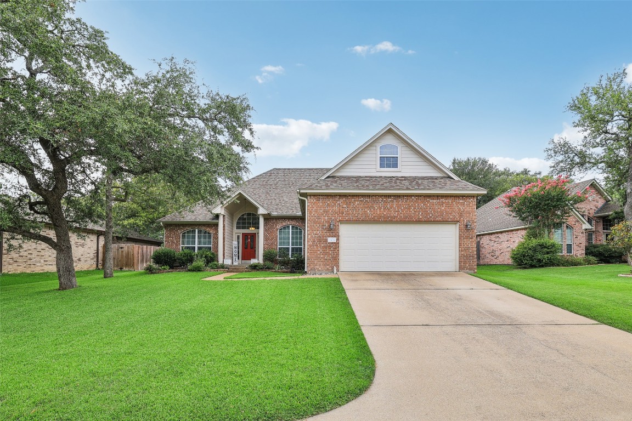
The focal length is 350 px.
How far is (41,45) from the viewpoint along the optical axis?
26.1 feet

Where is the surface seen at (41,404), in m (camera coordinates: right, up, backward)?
(-2.62, -1.85, -3.30)

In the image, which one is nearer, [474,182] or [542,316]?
[542,316]

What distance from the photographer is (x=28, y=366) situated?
427cm

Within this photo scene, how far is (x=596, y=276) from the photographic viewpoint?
43.8 feet

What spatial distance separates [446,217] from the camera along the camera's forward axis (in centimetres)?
1288

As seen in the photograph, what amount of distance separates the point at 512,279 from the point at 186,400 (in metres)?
11.4

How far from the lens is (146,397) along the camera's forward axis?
3.40 m

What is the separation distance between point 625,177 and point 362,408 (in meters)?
25.4

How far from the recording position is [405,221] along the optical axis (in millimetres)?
12859

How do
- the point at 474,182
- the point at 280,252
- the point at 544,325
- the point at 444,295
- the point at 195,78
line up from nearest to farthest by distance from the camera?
the point at 544,325 → the point at 444,295 → the point at 195,78 → the point at 280,252 → the point at 474,182

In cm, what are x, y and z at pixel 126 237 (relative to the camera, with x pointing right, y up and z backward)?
(-1343, -192, -2450)

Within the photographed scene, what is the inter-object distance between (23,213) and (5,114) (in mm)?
4499

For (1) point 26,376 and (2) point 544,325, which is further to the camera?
(2) point 544,325

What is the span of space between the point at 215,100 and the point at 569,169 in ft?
71.7

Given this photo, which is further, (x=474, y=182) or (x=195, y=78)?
(x=474, y=182)

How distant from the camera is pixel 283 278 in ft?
38.9

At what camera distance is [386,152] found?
1416cm

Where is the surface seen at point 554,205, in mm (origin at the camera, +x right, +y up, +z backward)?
(12074, 236, -17516)

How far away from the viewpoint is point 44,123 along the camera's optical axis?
7.70m

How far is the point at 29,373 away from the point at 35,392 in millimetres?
725

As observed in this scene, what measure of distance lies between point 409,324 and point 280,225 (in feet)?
42.4

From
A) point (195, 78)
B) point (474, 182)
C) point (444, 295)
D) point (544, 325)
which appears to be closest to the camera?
point (544, 325)
